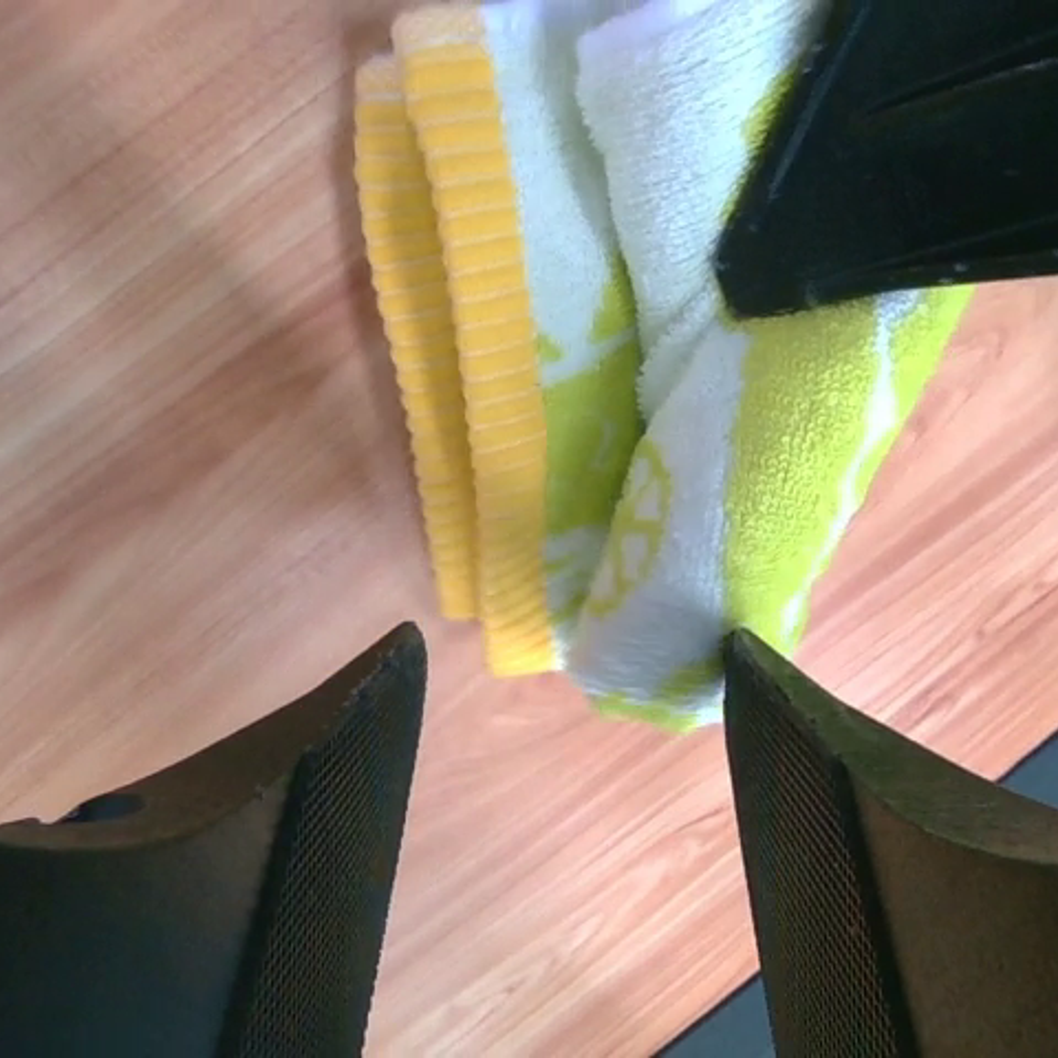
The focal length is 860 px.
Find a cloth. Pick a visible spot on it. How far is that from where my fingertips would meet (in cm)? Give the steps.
Where the fingertips would meet: at (572, 654), depth: about 14.9 cm
Cloth: at (596, 126), depth: about 13.1 cm
Ahead = object depth - fingertip depth = 13.1 - 14.9 = -1.8 cm
Right of the fingertips: about 0.4 cm
Down from the fingertips: about -8.3 cm
Straight-line distance = sqrt(ahead^2 + right^2 + down^2) = sqrt((-1.8)^2 + 0.4^2 + (-8.3)^2) = 8.5 cm
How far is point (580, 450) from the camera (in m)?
0.16
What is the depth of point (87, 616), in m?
0.16
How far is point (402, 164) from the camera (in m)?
0.14
